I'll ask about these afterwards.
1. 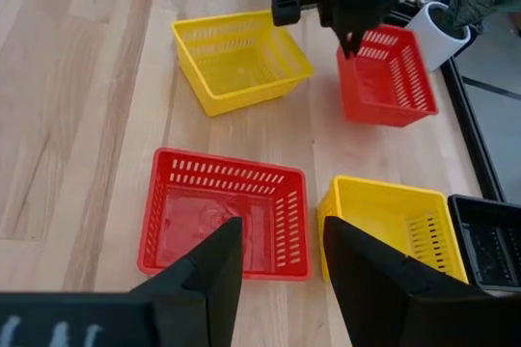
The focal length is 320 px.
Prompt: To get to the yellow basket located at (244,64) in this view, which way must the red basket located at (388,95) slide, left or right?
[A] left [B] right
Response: [A]

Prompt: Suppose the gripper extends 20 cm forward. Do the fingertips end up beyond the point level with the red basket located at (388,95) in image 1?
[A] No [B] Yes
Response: [A]

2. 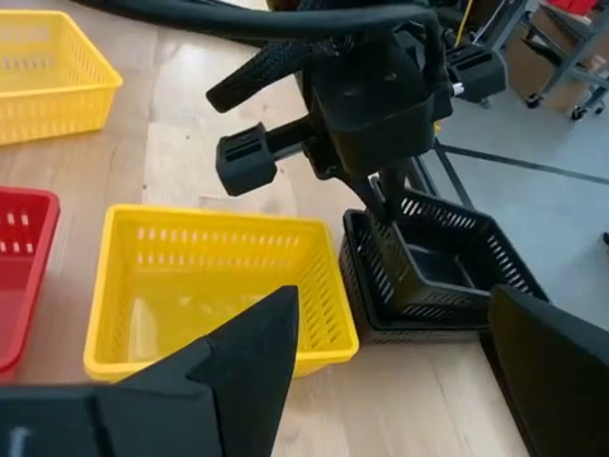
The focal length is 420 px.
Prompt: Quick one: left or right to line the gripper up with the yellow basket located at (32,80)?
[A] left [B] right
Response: [A]

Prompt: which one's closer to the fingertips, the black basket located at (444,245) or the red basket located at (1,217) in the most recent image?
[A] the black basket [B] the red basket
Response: [B]

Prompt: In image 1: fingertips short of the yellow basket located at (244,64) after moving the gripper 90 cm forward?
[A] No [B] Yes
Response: [A]

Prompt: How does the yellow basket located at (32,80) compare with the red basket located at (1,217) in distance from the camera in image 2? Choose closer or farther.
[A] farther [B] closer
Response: [A]

